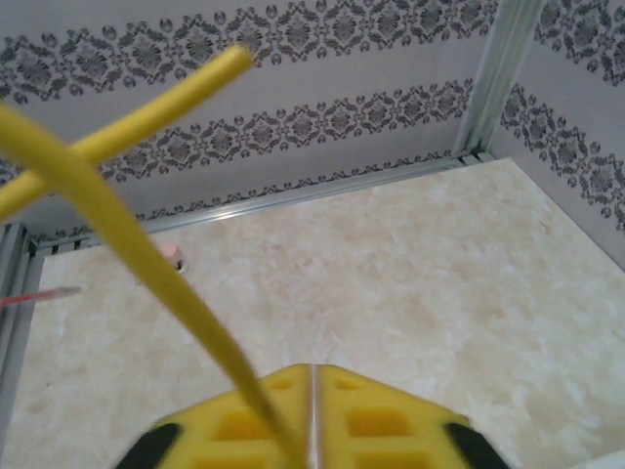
As the crow flies, the surface at (346, 98) to the surface at (601, 303) is 41.5 centimeters.
Of the surface at (400, 296) and the surface at (346, 98), the one nearer the lens is the surface at (400, 296).
The scene depth at the surface at (121, 391) is 38.8 centimeters.
The distance separating the surface at (330, 289) and the surface at (51, 374) is roughly 31.5 centimeters.
From the lens, the surface at (178, 345) is about 42.1 centimeters away.
